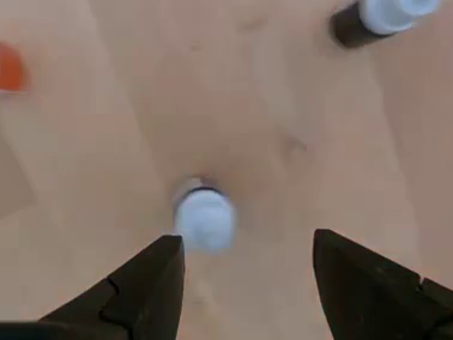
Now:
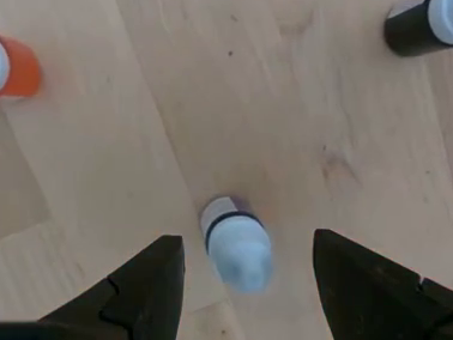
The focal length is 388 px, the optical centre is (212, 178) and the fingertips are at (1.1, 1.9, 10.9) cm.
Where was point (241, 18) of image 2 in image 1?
[202, 16]
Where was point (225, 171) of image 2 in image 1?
[194, 155]
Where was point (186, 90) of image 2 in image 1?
[155, 82]
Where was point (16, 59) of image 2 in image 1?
[2, 57]
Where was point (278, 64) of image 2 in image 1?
[238, 57]
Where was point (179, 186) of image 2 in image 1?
[151, 168]
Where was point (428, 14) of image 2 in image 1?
[359, 11]
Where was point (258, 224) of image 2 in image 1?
[222, 197]
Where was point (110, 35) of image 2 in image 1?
[84, 33]
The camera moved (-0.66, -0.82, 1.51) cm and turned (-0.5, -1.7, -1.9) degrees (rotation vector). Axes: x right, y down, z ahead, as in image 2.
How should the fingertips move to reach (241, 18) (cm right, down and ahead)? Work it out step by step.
In image 1: (202, 16)
Lens distortion: small
With the camera's turn undone = (202, 16) rotated by (0.5, 1.7, 1.9) degrees = (219, 12)
Shift in x = 219 - 241 = -22 px
Pixels from centre = 219 - 212 = 7 px
Depth = (focal length · move right - pixels from centre · move ahead) / shift = (388 · (-0.66) - 7 · 1.51) / (-22) = (-256.08 - 10.57) / (-22) = -266.65 / (-22) = 12.1 cm
Right of the camera = (x - centre x) · depth / focal length = (241 - 212) · 12.1 / 388 = 0.9 cm
Down from the camera = (y - centre y) · depth / focal length = (18 - 178) · 12.1 / 388 = -5.0 cm
From the fingertips = (right, down, depth) - fingertips = (0.9, -5.0, 12.1) - (1.1, 1.9, 10.9) = (-0.2, -6.9, 1.2) cm
Between the fingers? no
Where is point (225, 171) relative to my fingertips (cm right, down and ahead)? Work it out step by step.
In image 1: (194, 155)
Lens distortion: small
With the camera's turn undone = (194, 155) rotated by (0.5, 1.7, 1.9) degrees = (206, 151)
Shift in y = 151 - 171 = -20 px
Pixels from centre = 151 - 178 = -27 px
Depth = (focal length · move down - pixels from centre · move ahead) / shift = (388 · (-0.82) - (-27) · 1.51) / (-20) = (-318.16 - (-40.77)) / (-20) = -277.39 / (-20) = 13.9 cm
Right of the camera = (x - centre x) · depth / focal length = (225 - 212) · 13.9 / 388 = 0.5 cm
Down from the camera = (y - centre y) · depth / focal length = (171 - 178) · 13.9 / 388 = -0.3 cm
From the fingertips = (right, down, depth) - fingertips = (0.5, -0.3, 13.9) - (1.1, 1.9, 10.9) = (-0.6, -2.2, 3.0) cm
Between the fingers? no
